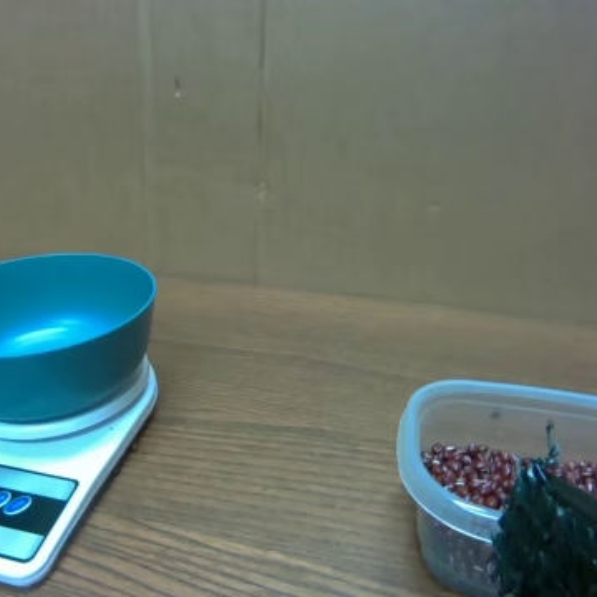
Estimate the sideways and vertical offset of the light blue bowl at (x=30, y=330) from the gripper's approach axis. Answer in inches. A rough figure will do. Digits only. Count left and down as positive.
(7, 6)
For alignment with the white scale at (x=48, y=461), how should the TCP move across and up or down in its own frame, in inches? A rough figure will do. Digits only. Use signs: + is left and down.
(5, 7)
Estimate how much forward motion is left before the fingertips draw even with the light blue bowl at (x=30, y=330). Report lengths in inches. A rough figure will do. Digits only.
13
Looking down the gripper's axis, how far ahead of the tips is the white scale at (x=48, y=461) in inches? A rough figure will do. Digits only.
8
